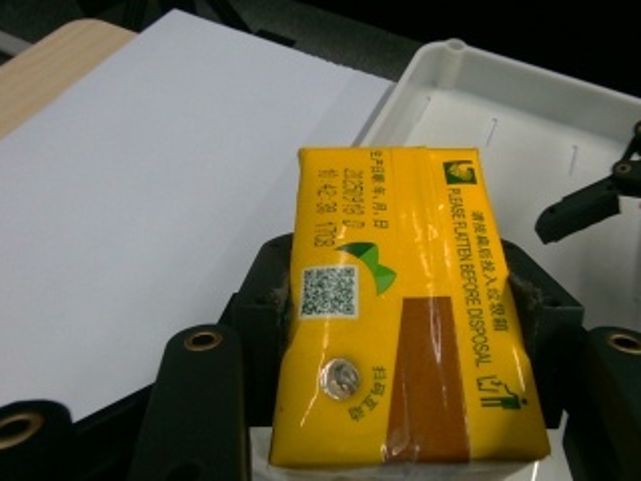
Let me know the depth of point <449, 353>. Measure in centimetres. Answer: Roughly 7.6 cm.
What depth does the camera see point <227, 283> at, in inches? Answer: Approximately 10.2 in.
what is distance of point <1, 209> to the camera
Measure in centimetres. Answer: Looks like 28.6 cm.
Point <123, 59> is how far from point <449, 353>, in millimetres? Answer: Estimated: 385 mm.
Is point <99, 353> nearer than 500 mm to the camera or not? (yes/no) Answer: Yes.
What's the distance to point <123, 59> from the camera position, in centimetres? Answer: Close to 36.8 cm.
